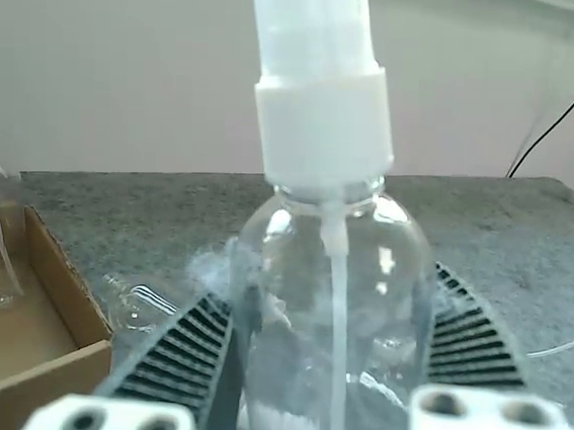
What's the 3D distance point [173, 53] to point [6, 263], in mm? Leave out the unit.
Answer: 235
What's the distance from my viewpoint to point [128, 269], in mm? Leave out the unit.
Answer: 324
So how far is point [242, 181] from point [128, 269], in mm? Leave out the unit.
Answer: 173
What is the direct line distance between point [505, 40] and point [550, 27], in mm? Leave out the unit.
Answer: 73
